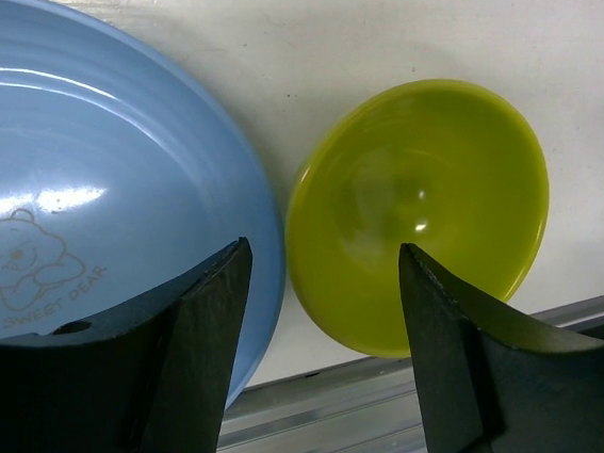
> If this photo were printed and then turned round through a half circle, which side would the plate near x=131, y=178 be on, left or right?
right
> Moving sideways, through which edge could the lime-green bowl near x=434, y=165 leave the frame after the shorter trip: right or left?
right
